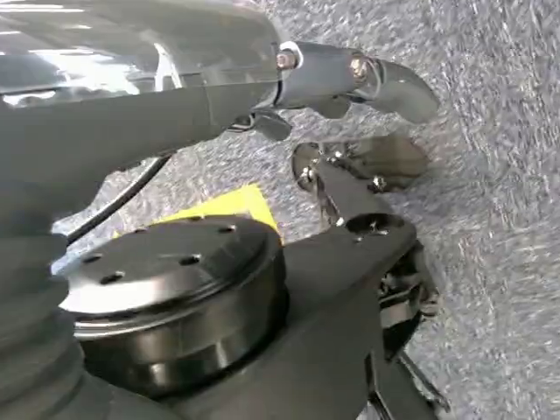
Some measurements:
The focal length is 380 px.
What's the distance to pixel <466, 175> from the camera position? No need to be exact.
roughly 29 centimeters

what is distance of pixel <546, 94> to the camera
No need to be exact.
roughly 25 centimeters

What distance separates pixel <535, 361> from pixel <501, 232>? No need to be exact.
roughly 13 centimeters

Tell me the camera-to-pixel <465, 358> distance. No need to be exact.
roughly 34 centimeters

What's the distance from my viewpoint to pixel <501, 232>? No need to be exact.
roughly 29 centimeters

